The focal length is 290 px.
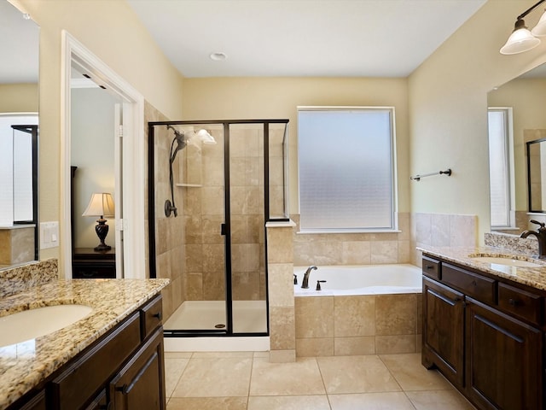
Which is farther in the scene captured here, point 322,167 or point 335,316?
point 322,167

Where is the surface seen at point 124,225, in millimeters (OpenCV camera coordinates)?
(-1206, 162, 2369)

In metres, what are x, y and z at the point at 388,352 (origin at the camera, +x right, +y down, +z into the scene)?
(0.95, 1.21, 2.41)

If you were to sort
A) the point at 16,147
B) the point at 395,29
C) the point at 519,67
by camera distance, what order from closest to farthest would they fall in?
the point at 16,147, the point at 519,67, the point at 395,29

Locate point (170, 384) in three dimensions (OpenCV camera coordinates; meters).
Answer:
(-0.72, 1.26, 2.06)

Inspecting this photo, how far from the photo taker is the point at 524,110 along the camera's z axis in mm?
1944

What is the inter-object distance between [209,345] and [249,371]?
1.61 ft

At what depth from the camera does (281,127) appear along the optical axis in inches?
104

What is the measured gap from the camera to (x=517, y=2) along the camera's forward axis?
78.6 inches

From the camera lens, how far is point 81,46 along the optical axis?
164cm

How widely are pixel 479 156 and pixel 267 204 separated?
1784 millimetres

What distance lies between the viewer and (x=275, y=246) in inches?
91.0

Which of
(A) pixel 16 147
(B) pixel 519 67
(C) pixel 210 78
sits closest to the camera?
(A) pixel 16 147

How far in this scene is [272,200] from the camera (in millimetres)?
2641

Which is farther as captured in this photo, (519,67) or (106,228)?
(106,228)

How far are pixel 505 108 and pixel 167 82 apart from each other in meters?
2.96

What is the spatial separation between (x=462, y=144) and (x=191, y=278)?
2807 mm

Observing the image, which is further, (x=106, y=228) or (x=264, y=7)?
(x=106, y=228)

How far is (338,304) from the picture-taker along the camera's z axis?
2389 millimetres

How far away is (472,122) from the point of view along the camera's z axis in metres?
2.46

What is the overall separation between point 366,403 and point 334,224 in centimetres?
197

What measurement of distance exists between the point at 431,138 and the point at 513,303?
2.13 m

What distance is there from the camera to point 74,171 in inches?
124
